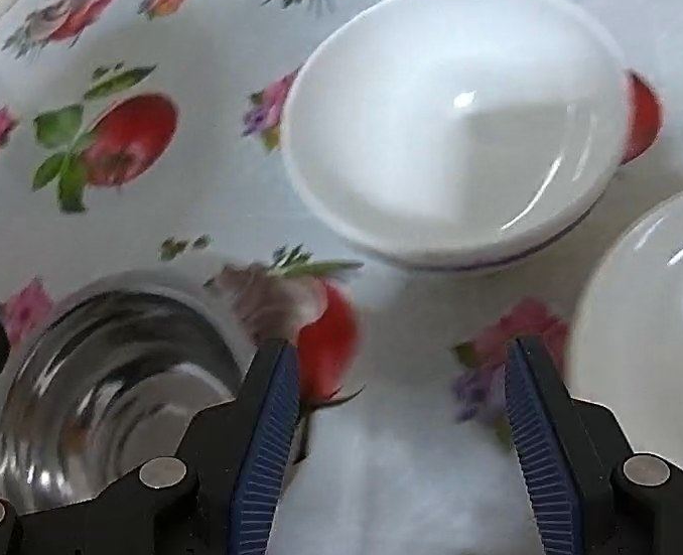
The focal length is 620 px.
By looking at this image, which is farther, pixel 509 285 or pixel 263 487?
pixel 509 285

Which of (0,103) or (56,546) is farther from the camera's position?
(0,103)

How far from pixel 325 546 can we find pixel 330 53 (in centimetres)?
17.1

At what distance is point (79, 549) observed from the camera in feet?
0.240

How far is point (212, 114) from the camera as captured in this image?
0.317m

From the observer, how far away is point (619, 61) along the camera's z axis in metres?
0.167

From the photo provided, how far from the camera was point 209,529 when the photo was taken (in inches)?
2.99

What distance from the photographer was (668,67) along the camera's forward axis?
24.4cm

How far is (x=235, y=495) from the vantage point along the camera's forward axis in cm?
8.1

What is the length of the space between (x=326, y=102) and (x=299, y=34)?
14.7cm

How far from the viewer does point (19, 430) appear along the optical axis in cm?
22.1

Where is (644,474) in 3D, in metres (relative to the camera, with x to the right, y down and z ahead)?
(0.040, 0.028, 0.075)

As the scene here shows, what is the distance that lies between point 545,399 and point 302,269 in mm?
168

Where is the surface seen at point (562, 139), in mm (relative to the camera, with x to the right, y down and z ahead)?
(71, -44, 188)

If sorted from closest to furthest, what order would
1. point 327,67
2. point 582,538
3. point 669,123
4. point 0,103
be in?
point 582,538 < point 327,67 < point 669,123 < point 0,103

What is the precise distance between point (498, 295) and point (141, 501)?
0.172m

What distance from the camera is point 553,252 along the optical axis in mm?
224

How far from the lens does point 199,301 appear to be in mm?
215

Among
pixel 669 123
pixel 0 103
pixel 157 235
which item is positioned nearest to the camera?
pixel 669 123

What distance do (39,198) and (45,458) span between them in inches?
6.67

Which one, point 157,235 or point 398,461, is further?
point 157,235

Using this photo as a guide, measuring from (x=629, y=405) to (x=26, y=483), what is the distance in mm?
219

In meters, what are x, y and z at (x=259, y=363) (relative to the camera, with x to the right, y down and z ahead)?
(-0.015, 0.016, 0.111)
